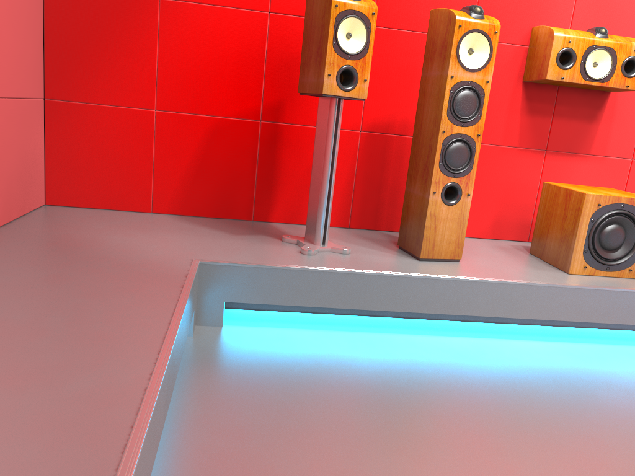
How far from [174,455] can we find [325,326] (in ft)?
3.18

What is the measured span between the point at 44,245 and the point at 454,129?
164 cm

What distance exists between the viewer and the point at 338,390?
1692mm

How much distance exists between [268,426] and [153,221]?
139 cm

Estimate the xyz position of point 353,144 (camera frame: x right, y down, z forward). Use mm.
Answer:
(179, -472, 2765)

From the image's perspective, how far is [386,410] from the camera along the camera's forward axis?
1605mm

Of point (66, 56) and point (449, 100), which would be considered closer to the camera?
point (449, 100)

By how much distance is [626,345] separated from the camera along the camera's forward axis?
2329 mm

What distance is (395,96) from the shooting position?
2.73 metres

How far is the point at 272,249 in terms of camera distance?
90.0 inches

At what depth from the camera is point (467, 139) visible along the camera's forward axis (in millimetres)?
2271

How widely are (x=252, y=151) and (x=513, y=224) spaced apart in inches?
56.9

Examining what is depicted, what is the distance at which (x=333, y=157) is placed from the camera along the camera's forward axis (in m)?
2.27

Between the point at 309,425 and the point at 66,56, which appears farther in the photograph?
the point at 66,56

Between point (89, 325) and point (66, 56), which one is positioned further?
point (66, 56)

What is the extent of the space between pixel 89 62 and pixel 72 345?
5.65ft

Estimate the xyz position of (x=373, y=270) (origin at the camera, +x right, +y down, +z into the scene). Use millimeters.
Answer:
(215, 126, 2131)

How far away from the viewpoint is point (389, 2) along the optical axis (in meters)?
2.62

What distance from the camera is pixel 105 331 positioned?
1.34 m

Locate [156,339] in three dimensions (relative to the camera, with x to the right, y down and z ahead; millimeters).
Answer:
(-389, 247, 1330)

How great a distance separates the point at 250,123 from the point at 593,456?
6.47 feet

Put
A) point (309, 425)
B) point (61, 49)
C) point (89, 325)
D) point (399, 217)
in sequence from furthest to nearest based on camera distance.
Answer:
point (399, 217) → point (61, 49) → point (309, 425) → point (89, 325)

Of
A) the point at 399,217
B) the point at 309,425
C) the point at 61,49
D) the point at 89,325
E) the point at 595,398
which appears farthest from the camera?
the point at 399,217
